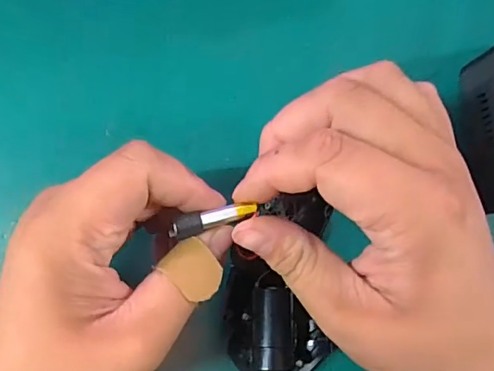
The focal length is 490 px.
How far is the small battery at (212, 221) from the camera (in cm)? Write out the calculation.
Endpoints: (169, 231), (257, 205)
Physical size ≈ 3.3 cm
Size in pixels = √((257 - 169)² + (231 - 205)²) = 92 px
Depth = focal length × physical size / size in pixels = 490 × 3.3 / 92 = 17.6 cm
